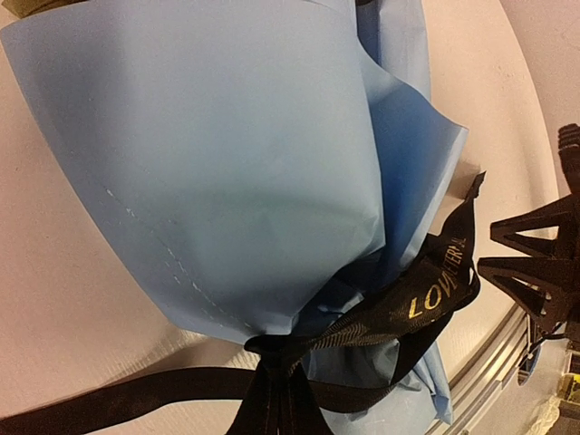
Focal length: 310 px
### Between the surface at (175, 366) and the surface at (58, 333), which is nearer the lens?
the surface at (58, 333)

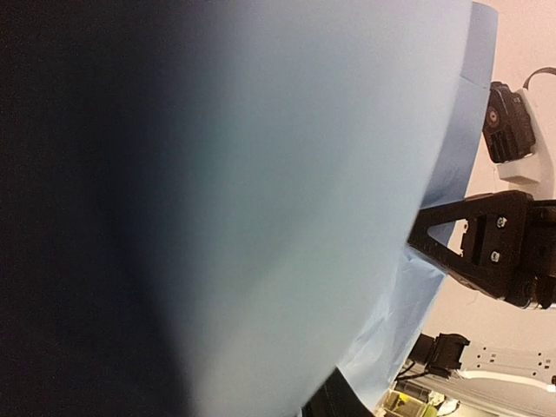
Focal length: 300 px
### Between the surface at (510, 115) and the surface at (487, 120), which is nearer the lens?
the surface at (510, 115)

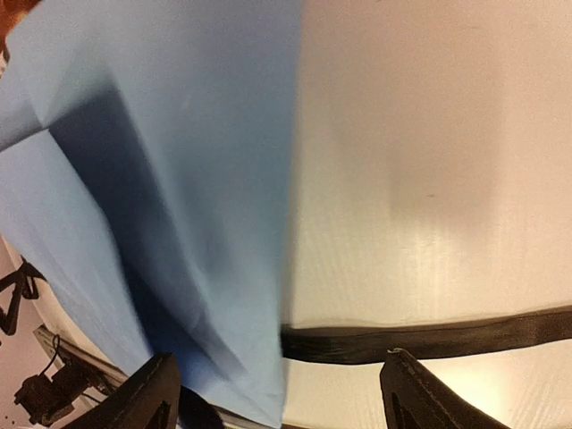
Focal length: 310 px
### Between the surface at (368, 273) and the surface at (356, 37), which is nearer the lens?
the surface at (356, 37)

